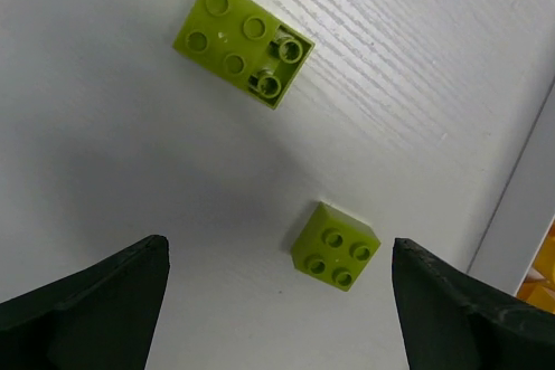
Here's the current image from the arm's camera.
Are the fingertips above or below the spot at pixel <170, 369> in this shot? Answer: The fingertips appear above the spot at pixel <170, 369> in the shot.
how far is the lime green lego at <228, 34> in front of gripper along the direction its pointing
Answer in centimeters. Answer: About 7.4 cm.
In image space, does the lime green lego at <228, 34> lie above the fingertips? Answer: Yes.
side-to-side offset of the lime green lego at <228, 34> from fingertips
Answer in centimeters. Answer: 2.0 cm left, roughly.
